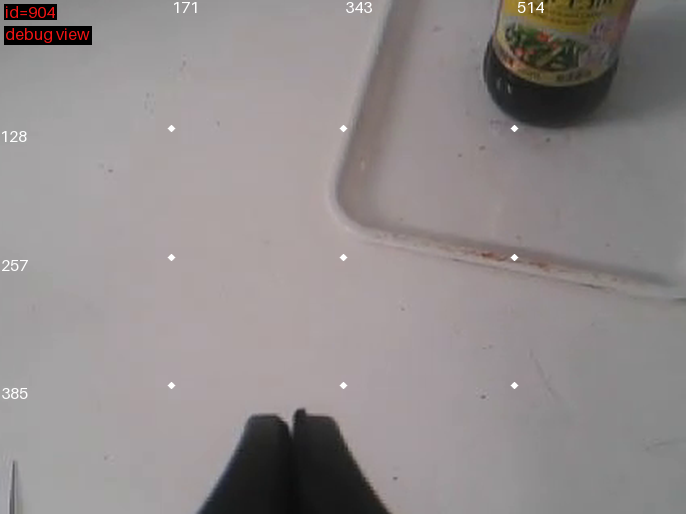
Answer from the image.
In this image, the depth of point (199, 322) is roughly 38 cm.
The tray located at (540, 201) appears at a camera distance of 41 cm.
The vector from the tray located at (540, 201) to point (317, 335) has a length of 13 cm.
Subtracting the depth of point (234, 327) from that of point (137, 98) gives 8 cm.
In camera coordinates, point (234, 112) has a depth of 45 cm.
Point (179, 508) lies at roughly 33 cm from the camera.
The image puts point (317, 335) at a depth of 37 cm.
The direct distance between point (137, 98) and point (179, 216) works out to 9 cm.
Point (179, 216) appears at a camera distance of 41 cm.
